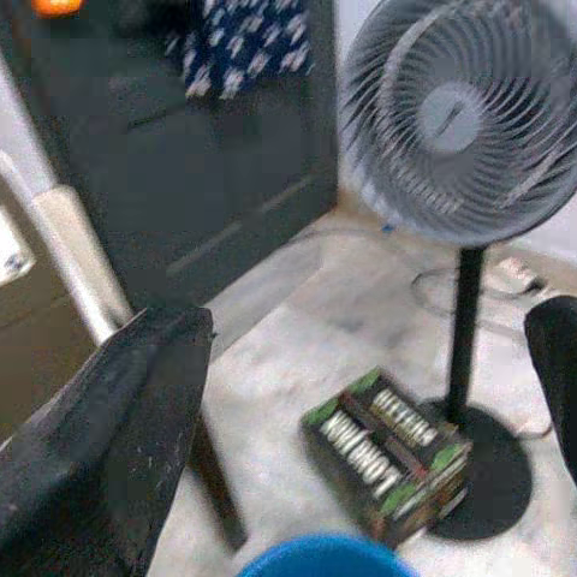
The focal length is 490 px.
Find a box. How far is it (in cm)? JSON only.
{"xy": [390, 454], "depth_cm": 75.6}
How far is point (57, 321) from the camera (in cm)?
39.8
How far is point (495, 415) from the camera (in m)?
0.96
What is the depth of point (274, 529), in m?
0.82
